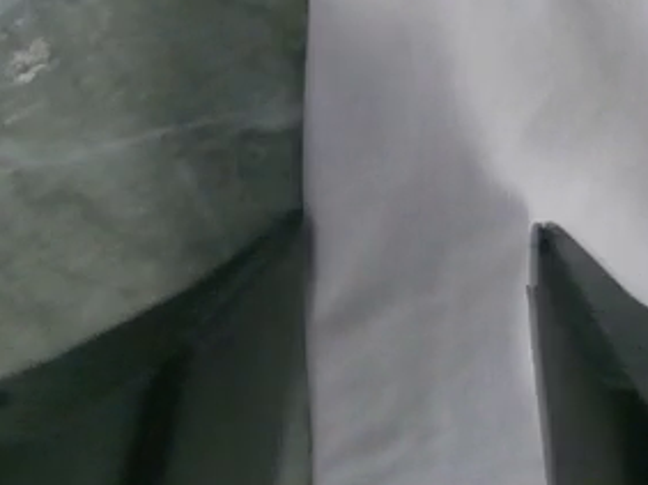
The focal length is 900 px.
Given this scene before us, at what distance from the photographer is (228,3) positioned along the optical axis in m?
0.14

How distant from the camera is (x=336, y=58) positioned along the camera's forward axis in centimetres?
14.3

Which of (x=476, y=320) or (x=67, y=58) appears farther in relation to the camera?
(x=476, y=320)

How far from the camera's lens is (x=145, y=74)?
0.14 m

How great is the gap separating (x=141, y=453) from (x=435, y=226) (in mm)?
88

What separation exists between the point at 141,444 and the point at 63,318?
8.1 centimetres

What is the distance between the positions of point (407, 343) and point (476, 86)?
0.05 metres

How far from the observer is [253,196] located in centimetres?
15.1

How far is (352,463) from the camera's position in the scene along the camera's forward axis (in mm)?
179

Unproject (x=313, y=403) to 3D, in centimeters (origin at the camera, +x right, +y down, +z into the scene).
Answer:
(-0.1, 2.9, 17.1)

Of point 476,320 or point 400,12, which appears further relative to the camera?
point 476,320

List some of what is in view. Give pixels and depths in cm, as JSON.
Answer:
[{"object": "white shirt", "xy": [456, 83], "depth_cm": 14.7}]

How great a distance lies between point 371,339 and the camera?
167mm

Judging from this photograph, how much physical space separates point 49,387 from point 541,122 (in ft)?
0.32

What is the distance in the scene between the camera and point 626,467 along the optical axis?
0.07 metres

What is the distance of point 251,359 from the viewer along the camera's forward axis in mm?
118

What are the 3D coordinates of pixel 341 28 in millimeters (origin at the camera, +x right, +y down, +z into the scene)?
(3, -34, 140)

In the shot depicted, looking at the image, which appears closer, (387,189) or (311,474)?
(387,189)
